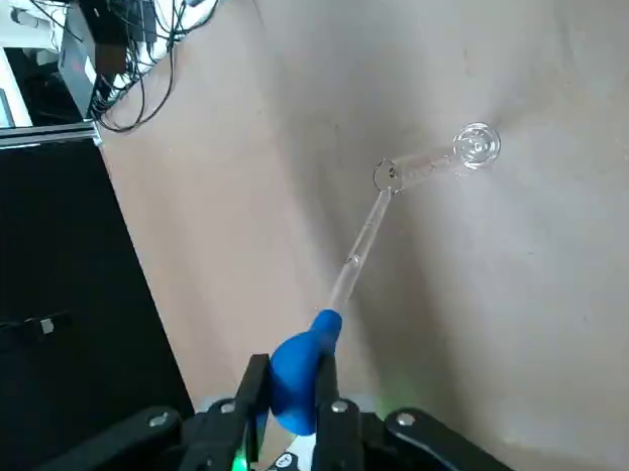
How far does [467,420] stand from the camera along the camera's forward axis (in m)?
0.658

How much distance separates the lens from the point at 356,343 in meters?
0.777

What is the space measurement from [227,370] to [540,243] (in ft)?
3.096

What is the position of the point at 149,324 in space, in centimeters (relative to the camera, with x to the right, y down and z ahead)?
(-57.3, 31.0, 135.8)

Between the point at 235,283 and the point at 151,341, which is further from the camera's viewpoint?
the point at 151,341

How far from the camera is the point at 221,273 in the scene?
1.026 meters

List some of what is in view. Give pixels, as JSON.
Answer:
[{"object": "pipette", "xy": [339, 284]}]

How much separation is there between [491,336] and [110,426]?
1220mm

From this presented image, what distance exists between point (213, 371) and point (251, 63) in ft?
3.013

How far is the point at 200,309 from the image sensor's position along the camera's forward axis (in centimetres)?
115.8

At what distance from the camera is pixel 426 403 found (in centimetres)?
70.5

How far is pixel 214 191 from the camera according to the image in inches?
36.95

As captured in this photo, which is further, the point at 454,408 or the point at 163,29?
the point at 163,29

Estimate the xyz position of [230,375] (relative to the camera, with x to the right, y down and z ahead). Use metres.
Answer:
(-0.248, 0.416, 1.155)

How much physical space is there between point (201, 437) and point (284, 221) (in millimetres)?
722

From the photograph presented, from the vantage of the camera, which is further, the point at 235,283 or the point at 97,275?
the point at 97,275

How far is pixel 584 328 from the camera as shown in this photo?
502 millimetres

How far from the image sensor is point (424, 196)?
0.593 m
